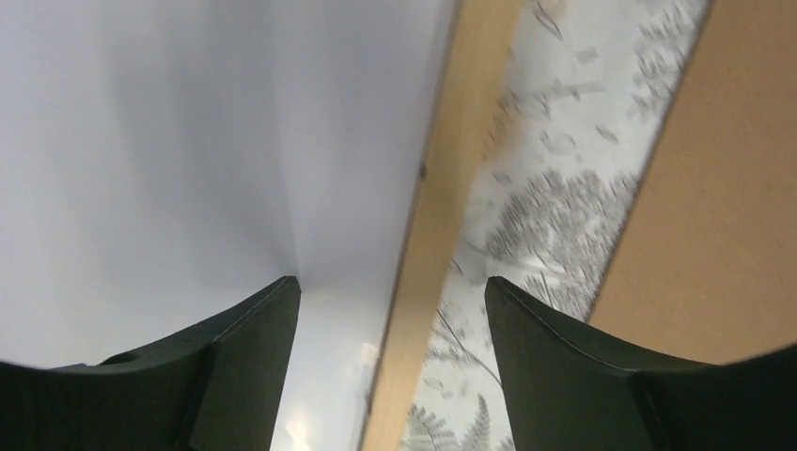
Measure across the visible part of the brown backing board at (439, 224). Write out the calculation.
Actual size ≈ 1.8 cm
Opposite edges: (412, 218), (460, 229)
Size in pixels = sqrt((460 - 412)^2 + (229 - 218)^2) = 49 px
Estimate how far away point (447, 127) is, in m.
0.131
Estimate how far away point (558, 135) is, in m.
0.133
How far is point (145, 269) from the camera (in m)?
0.150
